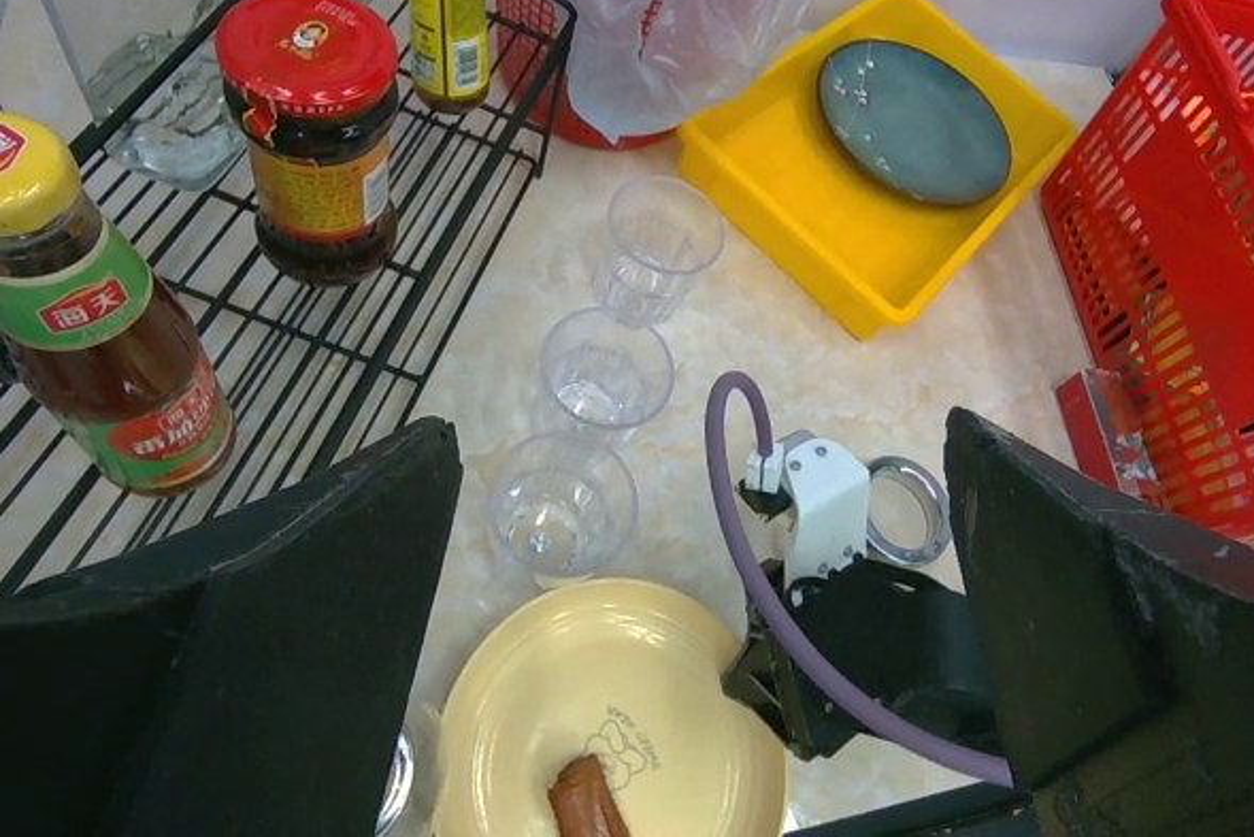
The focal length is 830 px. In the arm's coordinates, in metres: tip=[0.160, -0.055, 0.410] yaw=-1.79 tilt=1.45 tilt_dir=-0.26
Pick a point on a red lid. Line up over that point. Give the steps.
Red lid: at (301, 50)
Spot straight below the gripper: (492, 721)
Gap right in the picture ≈ -0.126 m
Gap up in the picture ≈ 0.198 m
Picture right, in the arm's axes = (cos(yaw), sin(yaw)) = (cos(-1.79), sin(-1.79)) = (-0.217, -0.976)
Picture up, in the arm's axes = (-sin(yaw), cos(yaw)) = (0.976, -0.217)
Move = gap right · picture right + gap up · picture up = -0.126 · (-0.217, -0.976) + 0.198 · (0.976, -0.217) = (0.221, 0.080) m
Target = tip + move = (0.160, -0.055) + (0.221, 0.080) = (0.381, 0.025) m
Length of the move = √(0.221² + 0.080²) = 0.235 m
Already lined up (within 0.02 m)? 0.235 ≥ 0.02, so no
